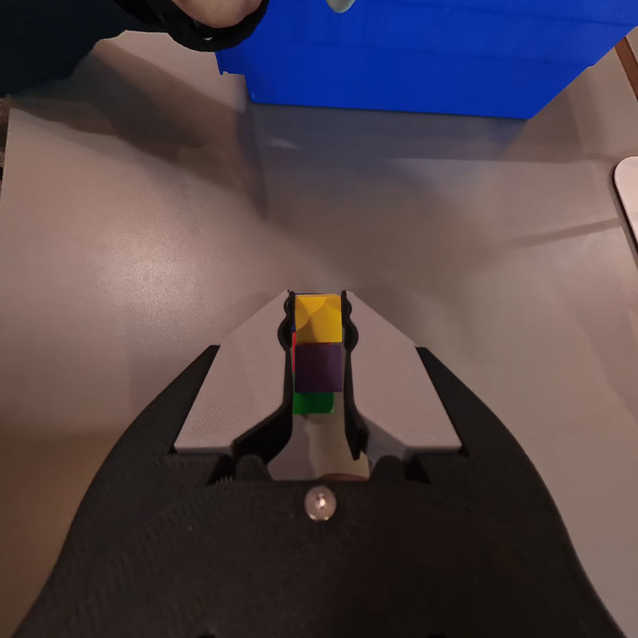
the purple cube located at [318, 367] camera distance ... 6 in
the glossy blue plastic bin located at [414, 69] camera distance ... 8 in
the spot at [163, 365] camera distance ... 7 in
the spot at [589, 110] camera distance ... 11 in
